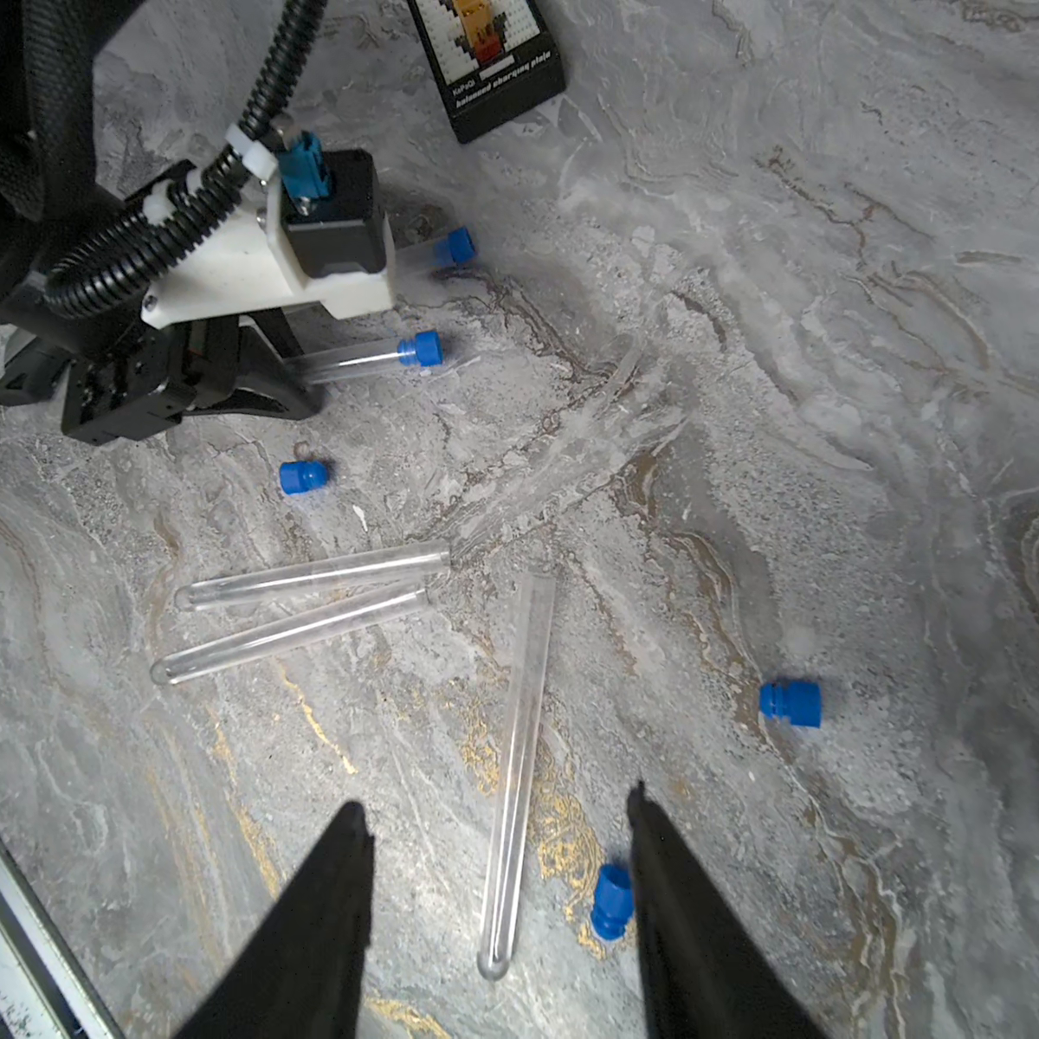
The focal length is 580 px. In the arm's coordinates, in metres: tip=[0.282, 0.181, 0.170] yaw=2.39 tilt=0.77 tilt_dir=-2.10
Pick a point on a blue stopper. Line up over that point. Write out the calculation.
Blue stopper: at (615, 900)
Spot straight below the gripper: (586, 752)
Offset right in the image ~ 0.011 m
Offset up in the image ~ -0.047 m
Image right, in the arm's axes = (cos(yaw), sin(yaw)) = (cos(2.39), sin(2.39)) = (-0.731, 0.683)
Image up, in the arm's axes = (-sin(yaw), cos(yaw)) = (-0.683, -0.731)
Move = offset right * image right + offset up * image up = 0.011 * (-0.731, 0.683) + (-0.047) * (-0.683, -0.731) = (0.024, 0.042) m
Goal = tip + move = (0.282, 0.181) + (0.024, 0.042) = (0.306, 0.223) m
Distance to move = sqrt(0.024**2 + 0.042**2) = 0.048 m
Lined up to begin with (within 0.02 m)? 0.048 >= 0.02, so no
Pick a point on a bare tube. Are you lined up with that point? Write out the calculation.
Bare tube: at (413, 560)
Spot straight below the gripper: (586, 752)
Offset right in the image ~ -0.081 m
Offset up in the image ~ 0.079 m
Image right, in the arm's axes = (cos(yaw), sin(yaw)) = (cos(2.39), sin(2.39)) = (-0.731, 0.683)
Image up, in the arm's axes = (-sin(yaw), cos(yaw)) = (-0.683, -0.731)
Move = offset right * image right + offset up * image up = -0.081 * (-0.731, 0.683) + 0.079 * (-0.683, -0.731) = (0.005, -0.113) m
Goal = tip + move = (0.282, 0.181) + (0.005, -0.113) = (0.287, 0.068) m
Distance to move = sqrt(0.005**2 + (-0.113)**2) = 0.113 m
Lined up (within 0.02 m)? 0.113 >= 0.02, so no
